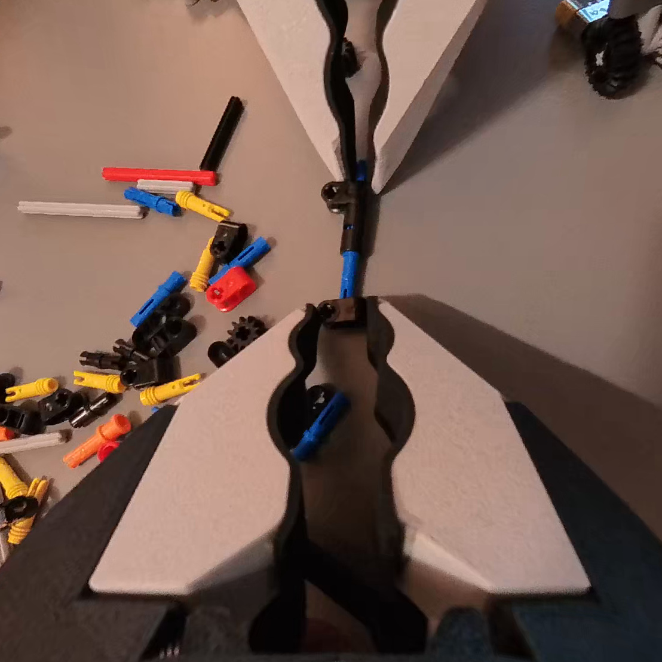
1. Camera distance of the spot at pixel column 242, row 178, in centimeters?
18.1 cm
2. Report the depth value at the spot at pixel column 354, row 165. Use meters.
0.159 m
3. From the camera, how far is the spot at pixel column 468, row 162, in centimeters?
16.1 cm
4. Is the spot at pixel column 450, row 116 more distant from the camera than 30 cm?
no
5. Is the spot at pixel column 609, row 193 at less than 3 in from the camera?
no
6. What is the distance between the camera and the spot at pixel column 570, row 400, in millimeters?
133 mm
